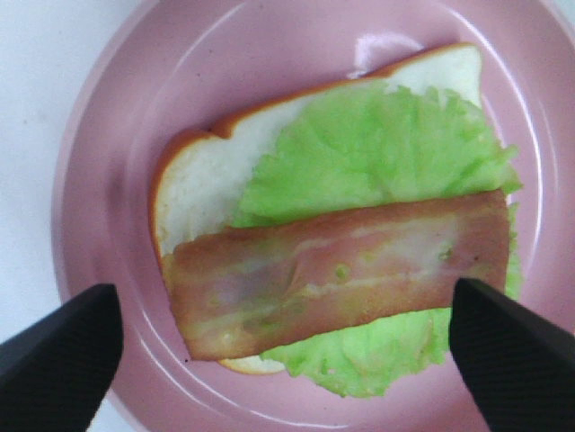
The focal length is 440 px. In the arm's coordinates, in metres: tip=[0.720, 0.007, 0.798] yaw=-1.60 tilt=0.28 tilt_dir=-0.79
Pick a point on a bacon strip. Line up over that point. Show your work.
Bacon strip: at (252, 290)
Spot straight below the gripper: (268, 279)
Error right in the picture ≈ -0.005 m
Error up in the picture ≈ -0.003 m
Picture right, in the arm's axes = (cos(yaw), sin(yaw)) = (cos(-1.60), sin(-1.60)) = (-0.029, -1.000)
Picture up, in the arm's axes = (-sin(yaw), cos(yaw)) = (1.000, -0.029)
Move = error right × picture right + error up × picture up = -0.005 × (-0.029, -1.000) + (-0.003) × (1.000, -0.029) = (-0.003, 0.005) m
New position = tip + move = (0.720, 0.007) + (-0.003, 0.005) = (0.717, 0.012) m
Distance to move = √((-0.003)² + 0.005²) = 0.006 m
Lined up before the move (within 0.02 m)? 0.006 < 0.02, so yes
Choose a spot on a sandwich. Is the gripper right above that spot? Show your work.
Sandwich: at (320, 220)
Spot straight below the gripper: (268, 279)
Error right in the picture ≈ 0.019 m
Error up in the picture ≈ 0.019 m
Picture right, in the arm's axes = (cos(yaw), sin(yaw)) = (cos(-1.60), sin(-1.60)) = (-0.029, -1.000)
Picture up, in the arm's axes = (-sin(yaw), cos(yaw)) = (1.000, -0.029)
Move = error right × picture right + error up × picture up = 0.019 × (-0.029, -1.000) + 0.019 × (1.000, -0.029) = (0.018, -0.020) m
New position = tip + move = (0.720, 0.007) + (0.018, -0.020) = (0.738, -0.013) m
Distance to move = √(0.018² + (-0.020)²) = 0.027 m
Lined up (within 0.02 m)? 0.027 ≥ 0.02, so no
